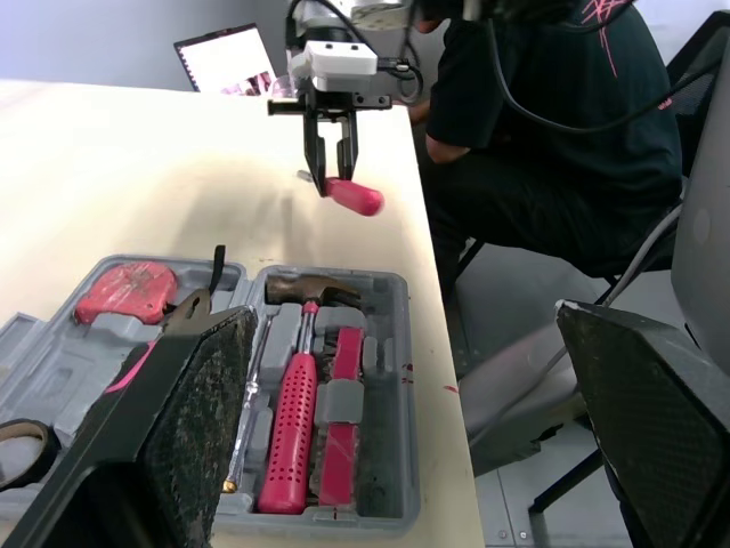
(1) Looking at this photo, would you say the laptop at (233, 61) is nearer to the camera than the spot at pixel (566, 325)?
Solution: nope
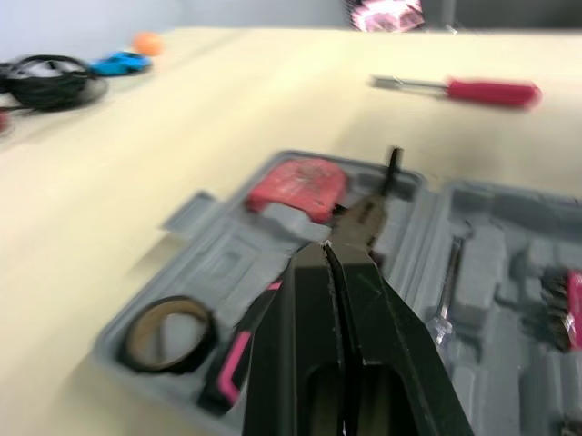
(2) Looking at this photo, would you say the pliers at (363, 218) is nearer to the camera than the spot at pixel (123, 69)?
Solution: yep
